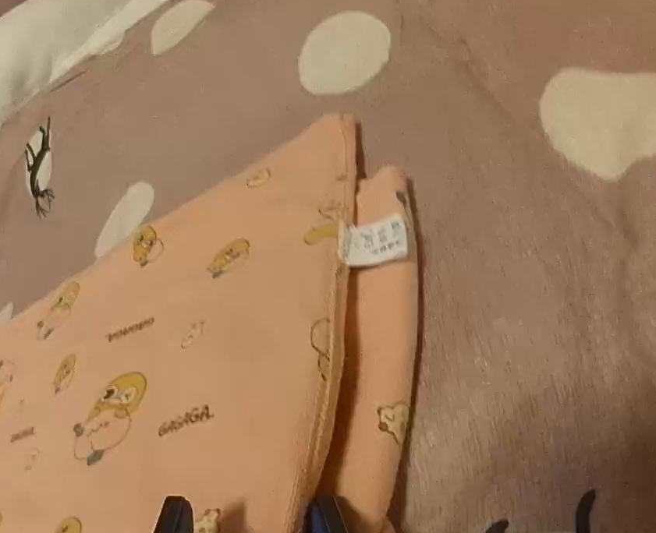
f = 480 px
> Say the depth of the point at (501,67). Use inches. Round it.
9
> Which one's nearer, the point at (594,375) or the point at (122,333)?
point at (594,375)
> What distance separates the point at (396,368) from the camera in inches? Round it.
5
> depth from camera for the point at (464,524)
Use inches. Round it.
4
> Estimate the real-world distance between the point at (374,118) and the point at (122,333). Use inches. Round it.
7
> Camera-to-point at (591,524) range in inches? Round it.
3
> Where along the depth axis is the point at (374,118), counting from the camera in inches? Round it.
10
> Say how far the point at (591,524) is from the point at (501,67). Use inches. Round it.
8
